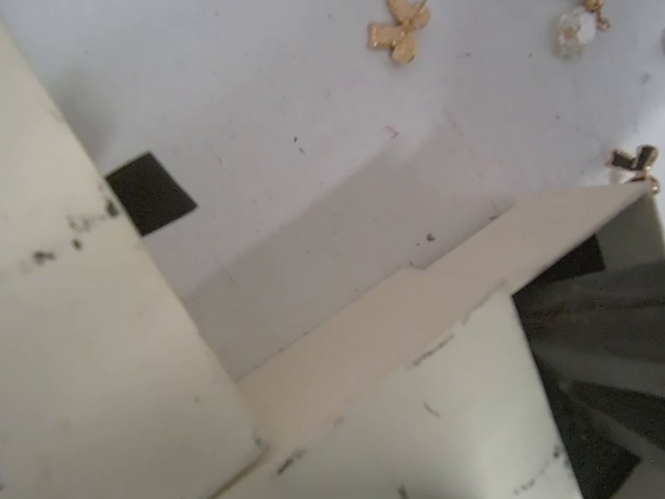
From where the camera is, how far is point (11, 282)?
0.188 ft

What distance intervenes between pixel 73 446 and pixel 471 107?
0.116m

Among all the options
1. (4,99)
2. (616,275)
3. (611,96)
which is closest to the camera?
(4,99)

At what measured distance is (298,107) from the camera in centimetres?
11.1

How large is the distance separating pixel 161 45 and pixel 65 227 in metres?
0.050

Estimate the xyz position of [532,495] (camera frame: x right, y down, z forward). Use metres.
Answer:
(0.040, 0.048, 0.108)

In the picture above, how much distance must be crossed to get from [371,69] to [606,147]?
3.22 inches

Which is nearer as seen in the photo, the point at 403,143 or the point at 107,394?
the point at 107,394

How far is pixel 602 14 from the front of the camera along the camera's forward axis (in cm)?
15.4

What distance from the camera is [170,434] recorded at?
0.072 m

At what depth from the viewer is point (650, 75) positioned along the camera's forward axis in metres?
0.166

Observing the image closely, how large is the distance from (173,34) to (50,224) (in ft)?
0.173

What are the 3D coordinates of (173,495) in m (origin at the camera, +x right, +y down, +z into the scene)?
(-0.025, 0.036, 0.073)

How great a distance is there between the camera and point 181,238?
10.0 cm

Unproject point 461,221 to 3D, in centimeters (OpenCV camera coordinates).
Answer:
(3.2, -0.7, 13.5)

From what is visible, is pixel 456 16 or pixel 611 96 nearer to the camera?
pixel 456 16

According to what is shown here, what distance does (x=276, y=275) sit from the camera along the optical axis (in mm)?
111

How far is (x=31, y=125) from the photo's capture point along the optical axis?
0.192ft

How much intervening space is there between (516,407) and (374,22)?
0.277 ft

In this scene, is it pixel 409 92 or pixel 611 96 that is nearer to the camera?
pixel 409 92

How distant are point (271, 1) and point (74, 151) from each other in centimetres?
6.2

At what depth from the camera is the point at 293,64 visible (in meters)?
0.109

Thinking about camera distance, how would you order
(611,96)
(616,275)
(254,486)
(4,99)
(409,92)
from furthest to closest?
(611,96) > (409,92) > (616,275) > (254,486) > (4,99)
